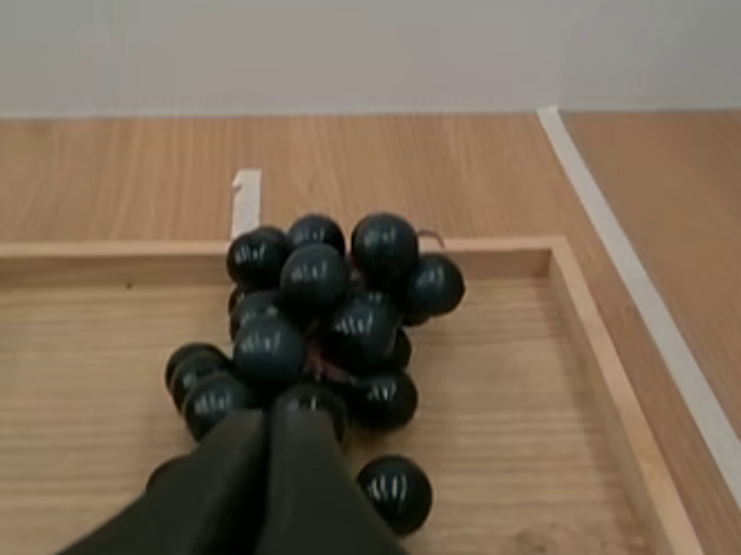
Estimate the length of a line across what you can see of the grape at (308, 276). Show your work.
Physical span ≈ 2.1 cm
Opposite edges: (289, 256), (336, 304)
Span in the image = √((336 - 289)² + (304 - 256)²) = 67 px
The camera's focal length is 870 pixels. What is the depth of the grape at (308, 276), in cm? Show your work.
Depth = focal length · physical span / span in the image = 870 · 2.1 / 67 = 27.3 cm
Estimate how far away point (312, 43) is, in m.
0.461
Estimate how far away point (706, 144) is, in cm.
47.1
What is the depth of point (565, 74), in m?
0.486
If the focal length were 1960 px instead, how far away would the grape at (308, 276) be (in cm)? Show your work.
Depth = focal length · physical span / span in the image = 1960 · 2.1 / 67 = 61.4 cm
